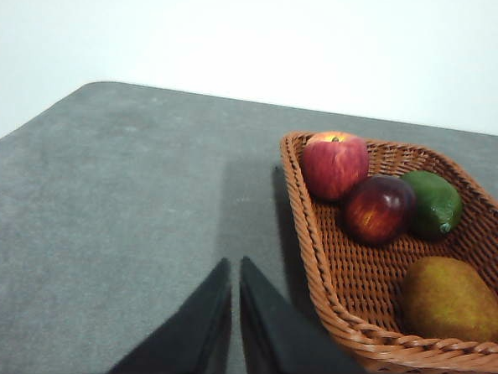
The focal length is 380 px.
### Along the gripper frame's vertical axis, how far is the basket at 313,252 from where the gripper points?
6.8 centimeters down.

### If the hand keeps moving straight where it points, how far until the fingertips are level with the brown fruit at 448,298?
About 10.2 centimeters.

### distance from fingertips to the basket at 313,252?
About 14.6 centimeters.

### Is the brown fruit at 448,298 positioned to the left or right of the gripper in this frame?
Right.

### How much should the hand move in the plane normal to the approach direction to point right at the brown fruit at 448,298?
13.8 centimeters to the right / 9.2 centimeters down.

